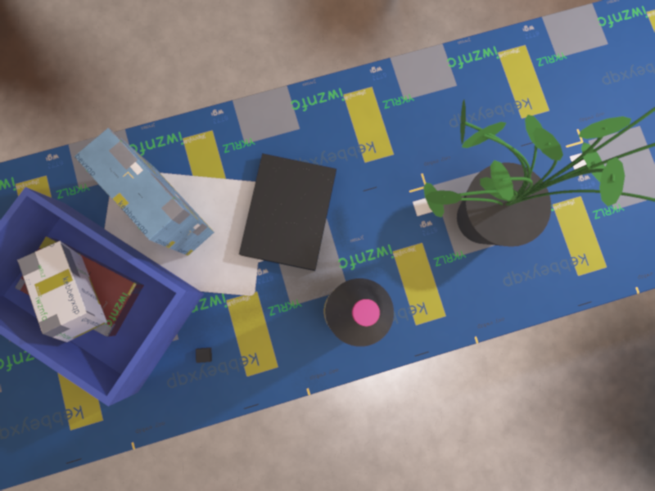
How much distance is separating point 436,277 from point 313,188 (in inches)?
10.71

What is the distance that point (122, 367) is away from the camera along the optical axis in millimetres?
836

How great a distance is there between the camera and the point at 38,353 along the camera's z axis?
72.2 centimetres

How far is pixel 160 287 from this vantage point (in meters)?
0.854

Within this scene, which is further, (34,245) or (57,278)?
(34,245)

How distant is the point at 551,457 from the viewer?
56.90 inches

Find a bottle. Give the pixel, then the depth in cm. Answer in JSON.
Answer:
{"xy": [359, 312], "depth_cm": 55.1}

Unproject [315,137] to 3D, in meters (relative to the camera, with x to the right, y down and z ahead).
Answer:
(-0.022, -0.199, 0.899)

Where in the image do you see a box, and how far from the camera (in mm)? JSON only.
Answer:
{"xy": [143, 194], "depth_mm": 669}

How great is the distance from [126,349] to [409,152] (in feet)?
2.010

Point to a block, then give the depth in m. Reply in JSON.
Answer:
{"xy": [203, 355], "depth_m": 0.828}

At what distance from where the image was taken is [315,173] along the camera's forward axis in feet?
2.835

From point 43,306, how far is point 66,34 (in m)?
1.239

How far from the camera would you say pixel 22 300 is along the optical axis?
0.846 m

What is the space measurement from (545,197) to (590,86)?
12.45 inches

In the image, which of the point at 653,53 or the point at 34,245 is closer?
the point at 34,245

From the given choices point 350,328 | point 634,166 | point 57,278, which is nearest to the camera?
point 350,328

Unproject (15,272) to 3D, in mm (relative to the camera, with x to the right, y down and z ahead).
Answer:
(-538, 47, 841)

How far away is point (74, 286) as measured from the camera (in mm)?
727

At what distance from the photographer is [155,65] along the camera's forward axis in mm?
1575
